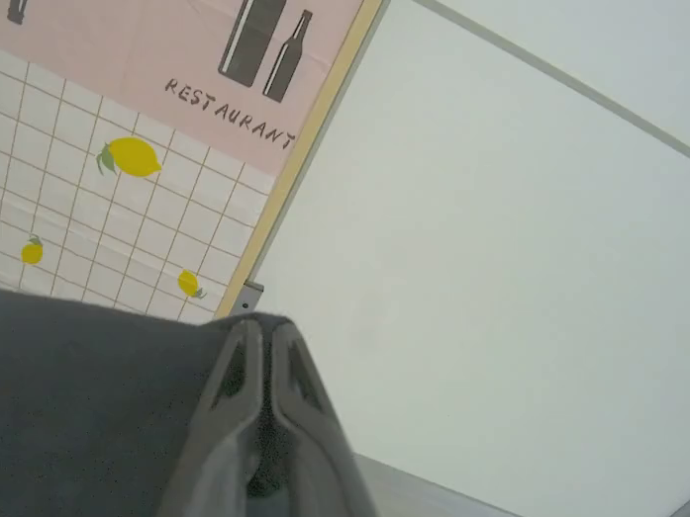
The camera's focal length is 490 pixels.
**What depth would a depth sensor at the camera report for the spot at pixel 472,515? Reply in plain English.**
In this image, the depth of the spot at pixel 472,515 is roughly 1.242m.

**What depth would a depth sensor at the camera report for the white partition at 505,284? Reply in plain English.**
In this image, the depth of the white partition at 505,284 is roughly 0.929m.

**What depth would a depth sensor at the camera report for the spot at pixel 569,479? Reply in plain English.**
In this image, the depth of the spot at pixel 569,479 is roughly 1.131m.

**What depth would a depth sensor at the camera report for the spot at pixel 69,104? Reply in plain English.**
In this image, the depth of the spot at pixel 69,104 is roughly 0.581m.

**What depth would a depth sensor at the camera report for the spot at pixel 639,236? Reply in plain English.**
In this image, the depth of the spot at pixel 639,236 is roughly 0.908m.

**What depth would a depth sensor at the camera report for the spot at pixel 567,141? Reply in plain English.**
In this image, the depth of the spot at pixel 567,141 is roughly 0.831m.

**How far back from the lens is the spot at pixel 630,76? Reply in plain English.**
The distance from the camera to the spot at pixel 630,76 is 0.789m.

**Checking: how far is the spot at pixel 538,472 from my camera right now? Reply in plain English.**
From where the picture was taken, the spot at pixel 538,472 is about 1.118m away.

